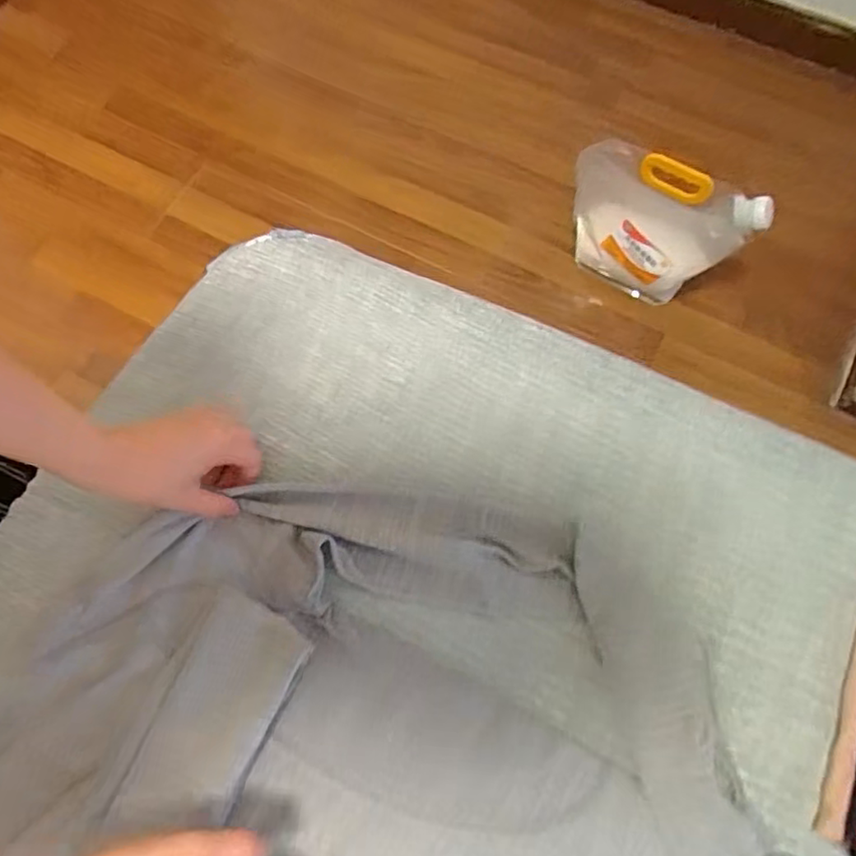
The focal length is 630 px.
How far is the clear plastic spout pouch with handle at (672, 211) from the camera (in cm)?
98.3
